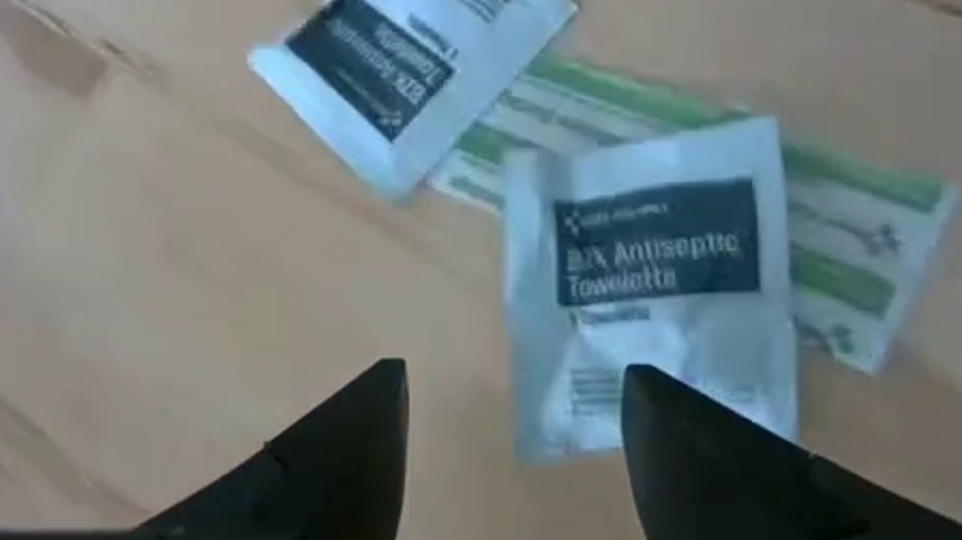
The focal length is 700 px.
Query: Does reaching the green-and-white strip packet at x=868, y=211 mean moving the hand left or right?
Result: Right.
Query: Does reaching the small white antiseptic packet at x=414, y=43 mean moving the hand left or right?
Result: Left.
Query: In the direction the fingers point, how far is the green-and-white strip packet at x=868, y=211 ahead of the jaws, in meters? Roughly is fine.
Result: 0.02 meters.
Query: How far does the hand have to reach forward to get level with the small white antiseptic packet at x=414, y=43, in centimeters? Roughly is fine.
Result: 6 centimeters.
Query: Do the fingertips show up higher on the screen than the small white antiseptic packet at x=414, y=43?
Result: No.
